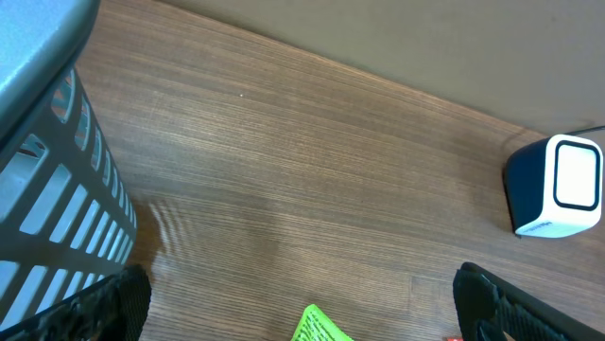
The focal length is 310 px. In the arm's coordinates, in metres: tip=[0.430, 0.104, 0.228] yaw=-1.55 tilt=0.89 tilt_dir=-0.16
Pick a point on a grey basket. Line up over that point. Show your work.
Grey basket: at (68, 217)
Spot straight below the gripper: (248, 297)
Gap right in the image ≈ -0.103 m
Gap up in the image ≈ 0.032 m
Image right, in the arm's axes = (cos(yaw), sin(yaw)) = (cos(-1.55), sin(-1.55)) = (0.021, -1.000)
Image up, in the arm's axes = (-sin(yaw), cos(yaw)) = (1.000, 0.021)
Move = gap right × image right + gap up × image up = -0.103 × (0.021, -1.000) + 0.032 × (1.000, 0.021) = (0.030, 0.104) m
Target = tip + move = (0.430, 0.104) + (0.030, 0.104) = (0.460, 0.208) m
Length of the move = √(0.030² + 0.104²) = 0.108 m
Lined up already (within 0.02 m)? 0.108 ≥ 0.02, so no
